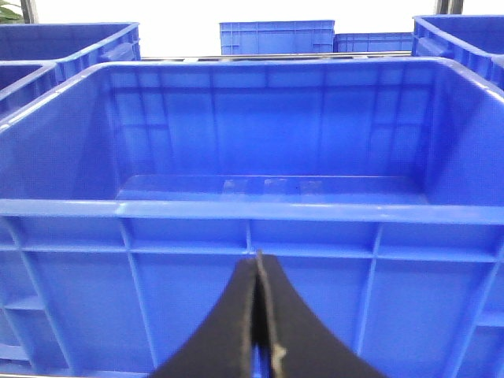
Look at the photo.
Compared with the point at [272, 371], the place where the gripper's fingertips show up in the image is higher.
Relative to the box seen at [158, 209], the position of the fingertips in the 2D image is lower.
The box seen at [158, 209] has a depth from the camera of 20.0 centimetres.
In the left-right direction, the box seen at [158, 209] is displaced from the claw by 4.9 centimetres to the left.
